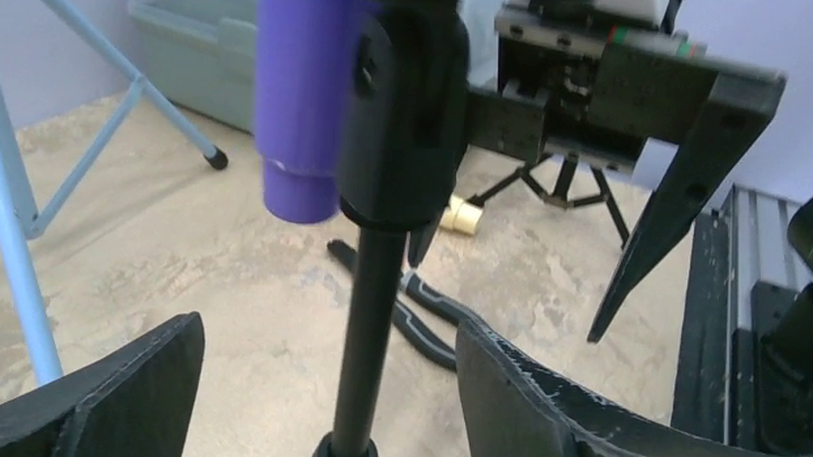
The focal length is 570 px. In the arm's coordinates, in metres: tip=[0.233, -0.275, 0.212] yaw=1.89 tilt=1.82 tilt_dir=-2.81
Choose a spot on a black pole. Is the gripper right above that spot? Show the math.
Black pole: pixel (382, 246)
Where the gripper would land: (328, 329)
Error right in the picture: about 0.012 m
Error up in the picture: about -0.009 m, ignoring height (the point only appears above the landing spot because of the viewpoint)
Picture right, in the arm's axes = (cos(yaw), sin(yaw)) = (cos(1.89), sin(1.89)) = (-0.314, 0.949)
Picture up, in the arm's axes = (-sin(yaw), cos(yaw)) = (-0.949, -0.314)
Move = error right * picture right + error up * picture up = 0.012 * (-0.314, 0.949) + (-0.009) * (-0.949, -0.314) = (0.005, 0.014) m
Goal = tip + move = (0.233, -0.275) + (0.005, 0.014) = (0.238, -0.261) m
Length of the move = sqrt(0.005^2 + 0.014^2) = 0.015 m
Lined up (within 0.02 m)? 0.015 < 0.02, so yes
